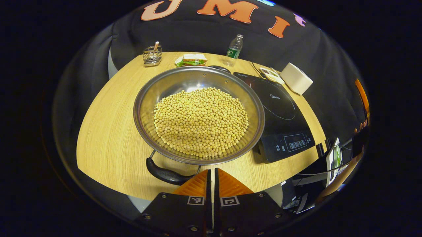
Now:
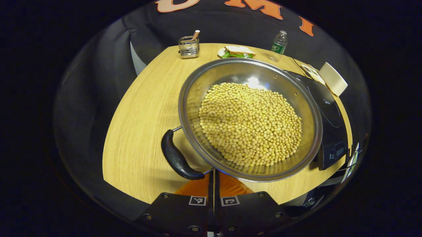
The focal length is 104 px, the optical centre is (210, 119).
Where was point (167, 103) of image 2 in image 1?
[123, 103]
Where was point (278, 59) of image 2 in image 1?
[233, 63]
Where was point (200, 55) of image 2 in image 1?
[160, 63]
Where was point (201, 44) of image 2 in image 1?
[164, 53]
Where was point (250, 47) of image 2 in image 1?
[207, 54]
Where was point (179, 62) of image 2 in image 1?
[142, 69]
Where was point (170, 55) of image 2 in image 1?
[136, 63]
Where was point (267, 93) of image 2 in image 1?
[201, 91]
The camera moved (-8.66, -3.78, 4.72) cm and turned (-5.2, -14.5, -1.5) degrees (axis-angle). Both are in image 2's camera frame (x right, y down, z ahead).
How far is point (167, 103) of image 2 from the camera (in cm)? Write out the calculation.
In image 1: (123, 103)
Lens distortion: too large to triangulate
Estimated depth ≈ 21.7 cm
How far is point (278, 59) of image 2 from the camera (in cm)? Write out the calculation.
In image 1: (233, 63)
Lens distortion: too large to triangulate
Estimated depth ≈ 33.3 cm
